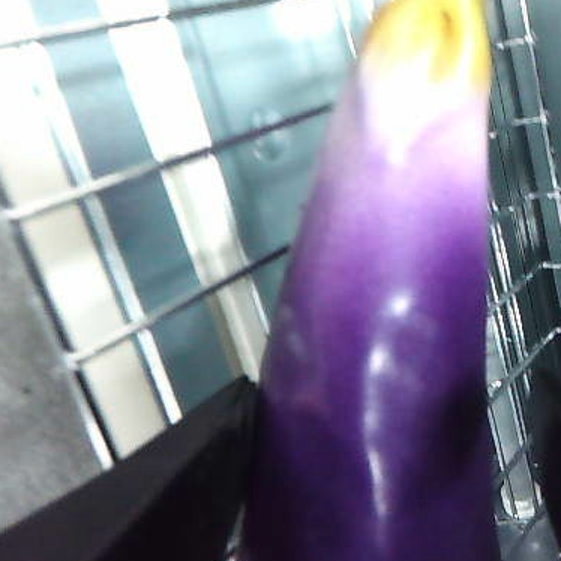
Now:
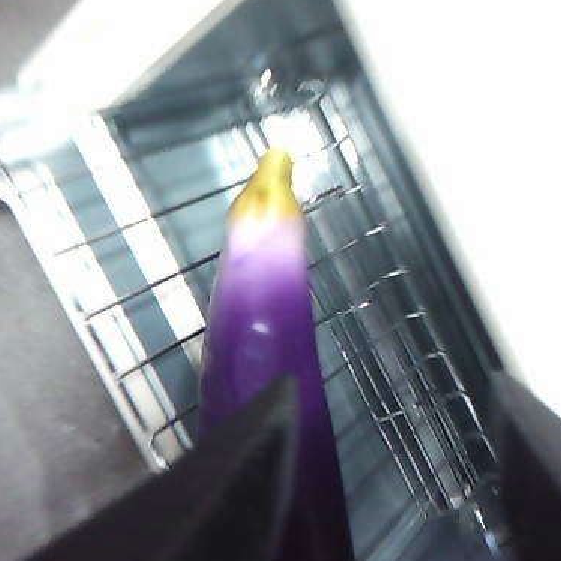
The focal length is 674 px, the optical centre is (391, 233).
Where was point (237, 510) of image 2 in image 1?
on the gripper
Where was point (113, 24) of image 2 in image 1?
out of view
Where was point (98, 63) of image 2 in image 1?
out of view
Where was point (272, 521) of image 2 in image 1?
on the gripper
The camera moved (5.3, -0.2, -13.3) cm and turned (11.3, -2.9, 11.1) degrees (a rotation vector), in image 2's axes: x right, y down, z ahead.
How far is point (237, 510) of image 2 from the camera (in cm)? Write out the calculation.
Match in image 1: it moves with the camera, so can't triangulate
Depth by eye ~ 8.8 cm
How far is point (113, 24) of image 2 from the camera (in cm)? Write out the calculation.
Match in image 1: out of view, so can't triangulate
Depth by eye ~ 23.7 cm
